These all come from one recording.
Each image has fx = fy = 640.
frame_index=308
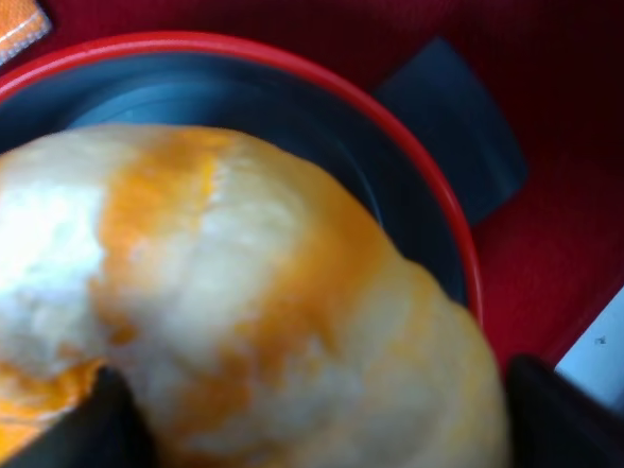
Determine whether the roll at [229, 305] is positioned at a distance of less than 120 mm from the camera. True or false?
True.
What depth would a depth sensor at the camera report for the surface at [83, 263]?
About 89 mm.
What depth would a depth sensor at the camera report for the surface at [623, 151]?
About 231 mm.
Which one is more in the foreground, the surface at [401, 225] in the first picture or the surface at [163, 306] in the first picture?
The surface at [163, 306] in the first picture.
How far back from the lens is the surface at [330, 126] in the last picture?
About 199 mm.
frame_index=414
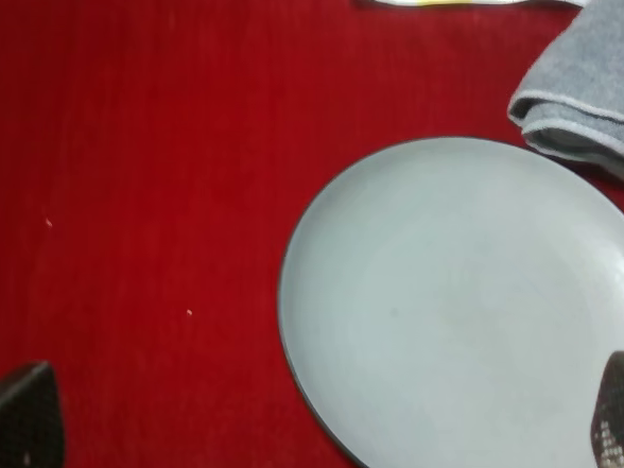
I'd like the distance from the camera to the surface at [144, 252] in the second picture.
About 383 mm.
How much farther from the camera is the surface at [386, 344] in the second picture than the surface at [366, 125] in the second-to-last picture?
208 mm.
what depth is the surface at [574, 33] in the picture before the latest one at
About 217 mm.
